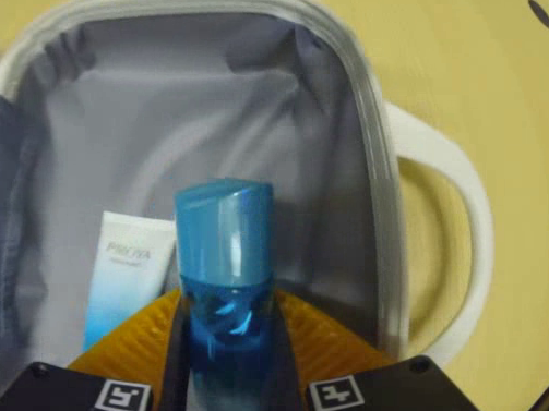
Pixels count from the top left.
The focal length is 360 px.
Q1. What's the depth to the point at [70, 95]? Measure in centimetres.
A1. The depth is 20.7cm.

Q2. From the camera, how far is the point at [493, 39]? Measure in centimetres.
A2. Maybe 26.3cm.

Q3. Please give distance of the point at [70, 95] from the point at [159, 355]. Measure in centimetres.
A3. They're about 21.4cm apart.

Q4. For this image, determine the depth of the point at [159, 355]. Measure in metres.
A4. Approximately 0.102m.

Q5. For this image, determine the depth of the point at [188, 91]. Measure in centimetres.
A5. 23.2cm.

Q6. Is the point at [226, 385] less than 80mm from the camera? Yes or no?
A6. No.

